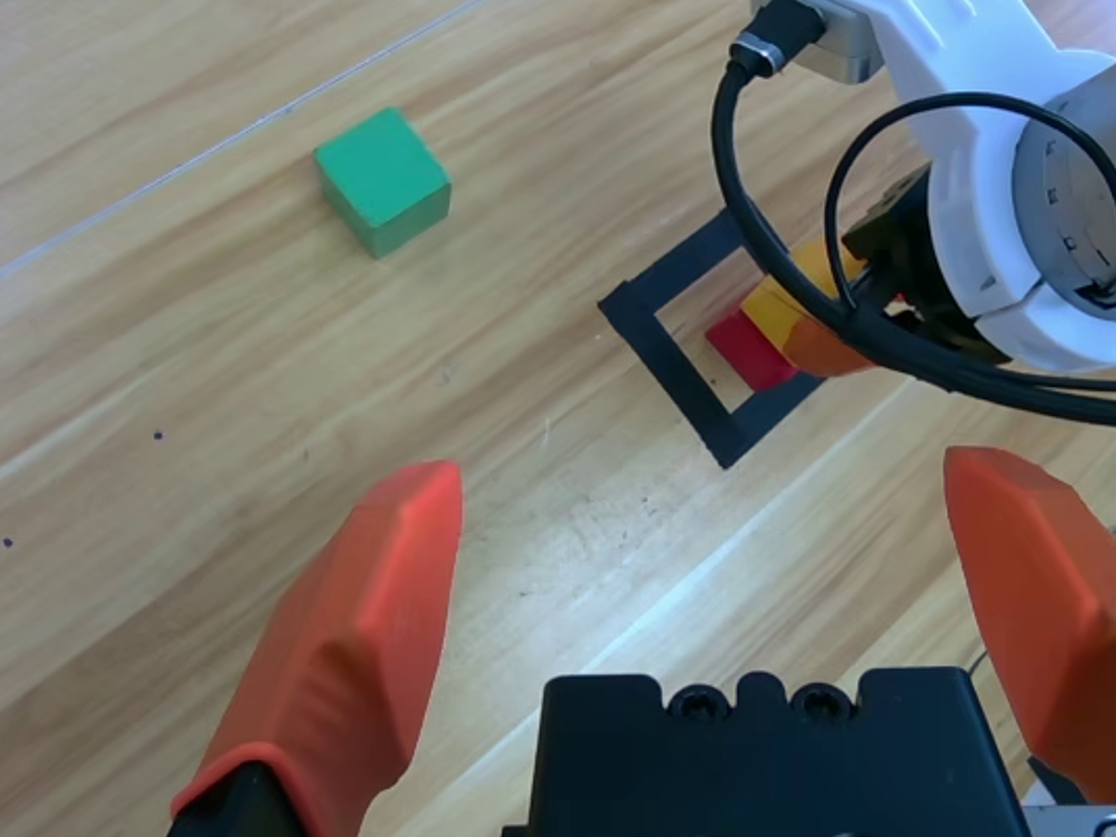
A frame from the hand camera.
Can I get the width of the green cube? Report lengths in centimetres. Tell me briefly. -> Best guess: 4.6 centimetres.
How far is the green cube from where the picture was taken? Report lengths in centimetres. Tell me briefly. -> Depth: 33.7 centimetres.
